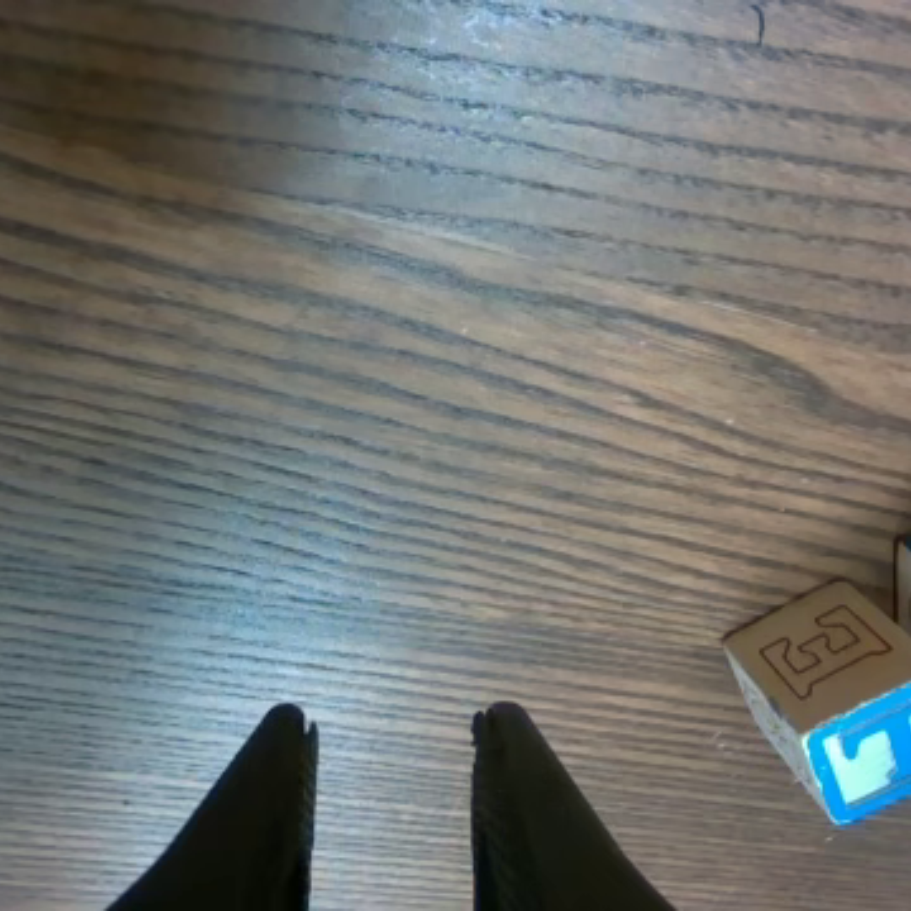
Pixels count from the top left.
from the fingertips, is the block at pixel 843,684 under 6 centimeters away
no
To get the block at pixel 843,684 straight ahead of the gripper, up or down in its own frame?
down
